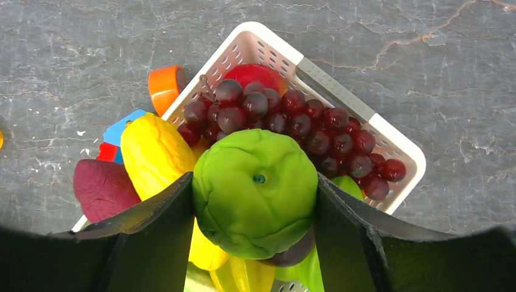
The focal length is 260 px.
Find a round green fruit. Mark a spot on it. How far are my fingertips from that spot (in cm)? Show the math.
Where the fingertips would meet: pixel (253, 176), depth ≈ 15.0 cm
Round green fruit: pixel (255, 182), depth ≈ 11.4 cm
Ahead = object depth - fingertip depth = 11.4 - 15.0 = -3.6 cm
Right of the fingertips ≈ 0.1 cm
Down from the fingertips ≈ -0.1 cm
Straight-line distance = √(ahead² + right² + down²) = √((-3.6)² + 0.1² + (-0.1)²) = 3.6 cm
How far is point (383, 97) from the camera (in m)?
0.308
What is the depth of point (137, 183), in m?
0.180
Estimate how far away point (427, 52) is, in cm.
30.6
